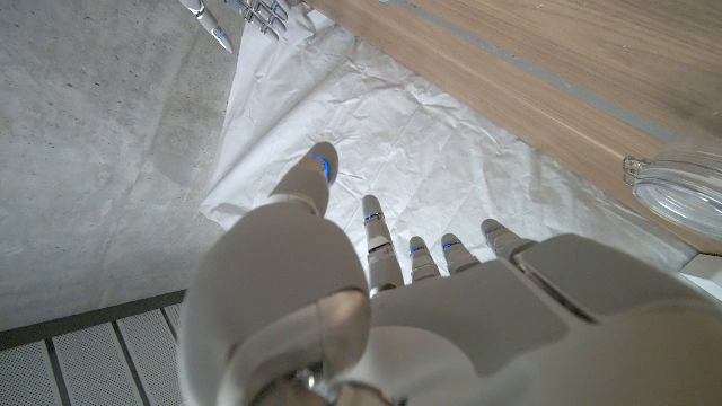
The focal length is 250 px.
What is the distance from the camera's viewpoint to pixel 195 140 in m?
1.037

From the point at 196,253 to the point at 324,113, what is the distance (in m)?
1.133

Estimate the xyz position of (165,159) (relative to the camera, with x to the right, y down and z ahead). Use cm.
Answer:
(-78.4, -20.5, 99.5)

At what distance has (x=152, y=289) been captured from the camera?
4.381 ft

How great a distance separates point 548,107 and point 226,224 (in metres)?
1.066

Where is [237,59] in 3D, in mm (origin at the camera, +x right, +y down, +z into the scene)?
(-486, -561, 974)

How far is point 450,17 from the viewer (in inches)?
14.50

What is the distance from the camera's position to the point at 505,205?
571 millimetres

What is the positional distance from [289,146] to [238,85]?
0.376 m

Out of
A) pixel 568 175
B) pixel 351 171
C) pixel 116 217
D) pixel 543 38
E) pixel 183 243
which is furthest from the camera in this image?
pixel 183 243

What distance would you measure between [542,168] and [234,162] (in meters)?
1.039

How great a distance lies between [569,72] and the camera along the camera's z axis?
0.992 feet

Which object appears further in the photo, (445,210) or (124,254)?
(124,254)

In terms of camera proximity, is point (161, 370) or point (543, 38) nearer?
point (543, 38)

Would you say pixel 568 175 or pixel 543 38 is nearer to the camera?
pixel 543 38

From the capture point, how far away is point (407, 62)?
649mm

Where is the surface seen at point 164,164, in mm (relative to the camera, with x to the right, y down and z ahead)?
(-794, -190, 1003)

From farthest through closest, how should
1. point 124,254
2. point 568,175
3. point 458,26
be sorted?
point 124,254
point 568,175
point 458,26

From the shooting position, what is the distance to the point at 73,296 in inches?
41.38

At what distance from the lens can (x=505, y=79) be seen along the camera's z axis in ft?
1.336

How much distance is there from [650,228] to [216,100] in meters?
1.332

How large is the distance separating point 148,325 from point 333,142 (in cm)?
131.3

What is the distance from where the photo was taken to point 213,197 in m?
1.063
